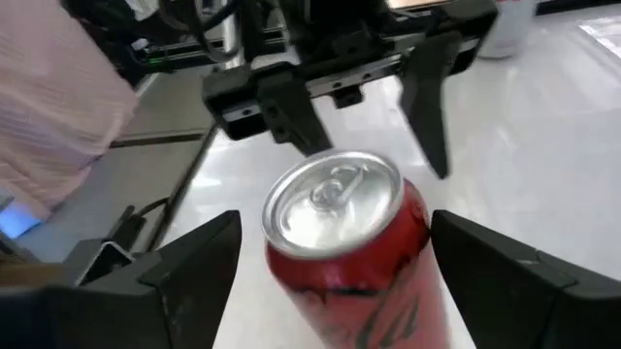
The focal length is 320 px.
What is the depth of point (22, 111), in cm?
156.6
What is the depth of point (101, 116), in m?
1.96
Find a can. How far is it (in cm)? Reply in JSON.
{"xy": [350, 253], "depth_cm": 8.7}
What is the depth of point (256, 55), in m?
0.53
